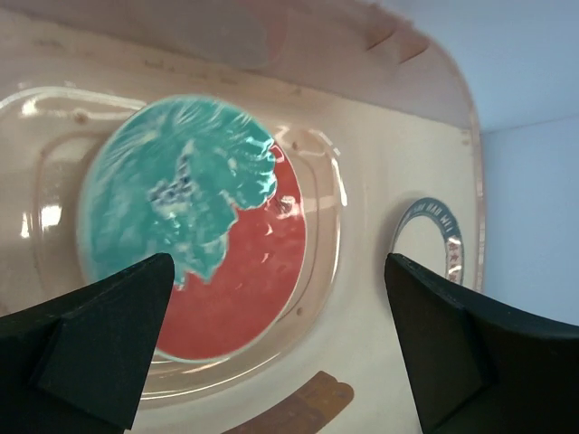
Find the depth of the spot at (506, 152). -> 26.1 in
What's the z-distance of the spot at (91, 325) from the camera? -> 3.5 in
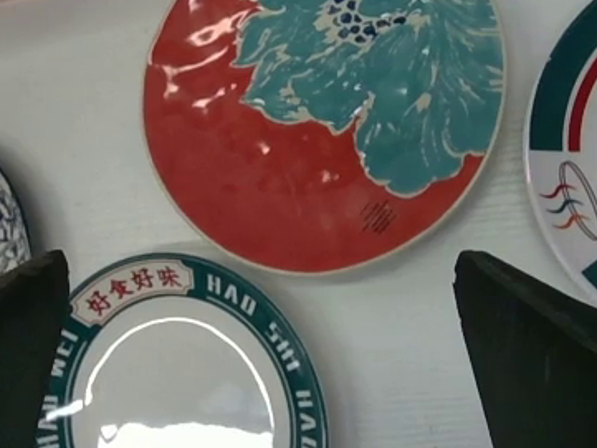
Find the depth of the spot at (566, 395). -> 3.9 in
What's the z-distance of the spot at (407, 339) from the camera? -> 13.9 in
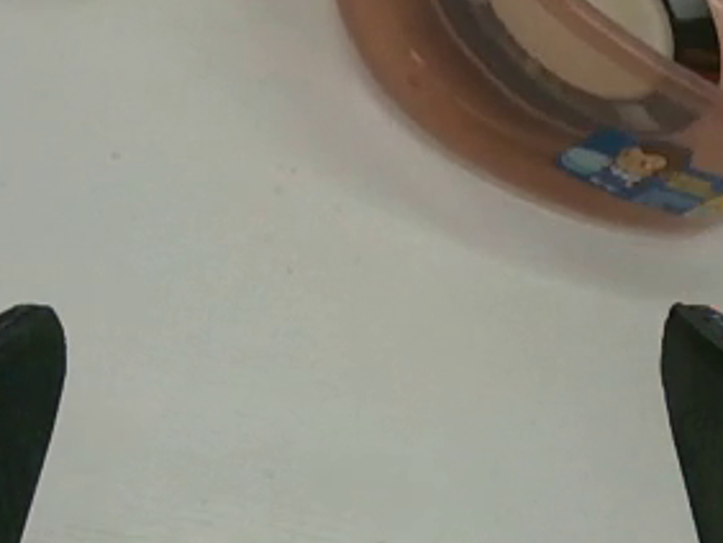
Find the depth of the spot at (434, 229). -> 21.5 in
What's the z-distance of the spot at (706, 298) from the camera? -> 24.4 in
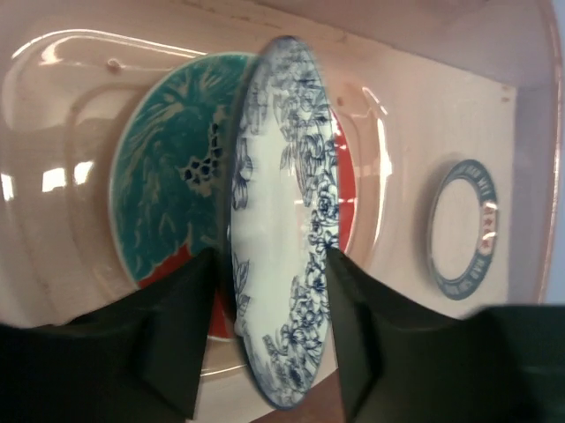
Find the depth of the spot at (54, 166). -> 7.8 in
What's the z-distance of the spot at (417, 95) from the camera? -> 16.1 in
